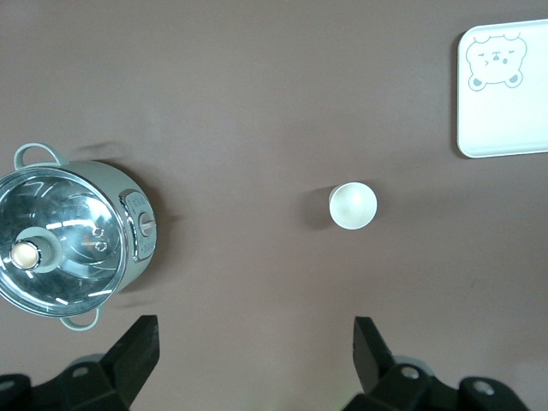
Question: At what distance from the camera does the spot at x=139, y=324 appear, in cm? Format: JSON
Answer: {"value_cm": 14.0}

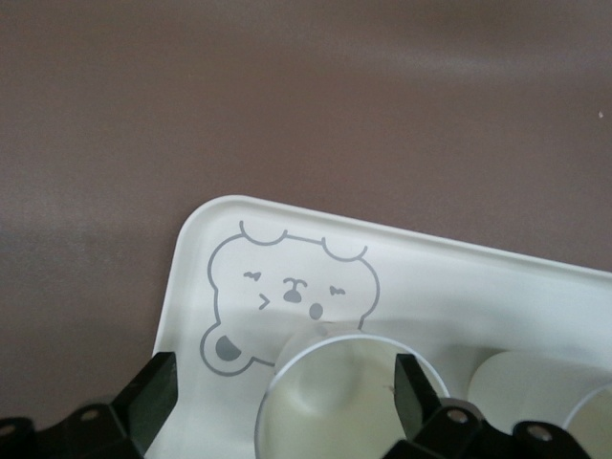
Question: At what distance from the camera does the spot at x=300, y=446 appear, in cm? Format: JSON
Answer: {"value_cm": 19.4}

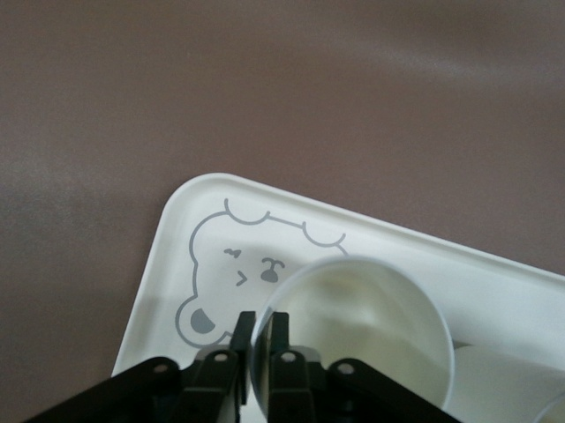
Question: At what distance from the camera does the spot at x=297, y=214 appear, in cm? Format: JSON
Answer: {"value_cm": 21.4}

